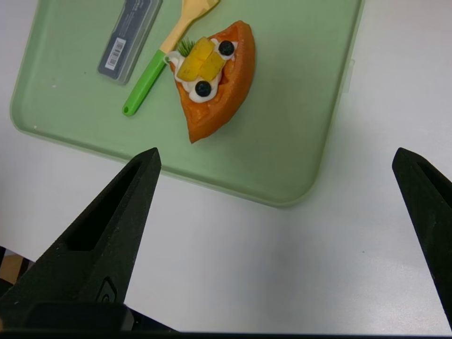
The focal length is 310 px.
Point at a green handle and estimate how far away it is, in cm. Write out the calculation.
Location: (145, 83)
Endpoints: (125, 115), (164, 52)
Span in the image = √((164 − 125)² + (115 − 52)²) = 74 px
Actual span ≈ 7.6 cm
Distance from the camera = focal length × actual span / span in the image = 310 × 7.6 / 74 = 31.8 cm
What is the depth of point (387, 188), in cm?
24.7
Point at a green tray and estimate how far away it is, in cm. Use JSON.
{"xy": [256, 160], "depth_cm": 28.2}
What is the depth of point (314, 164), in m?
0.266
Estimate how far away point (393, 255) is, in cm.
24.1
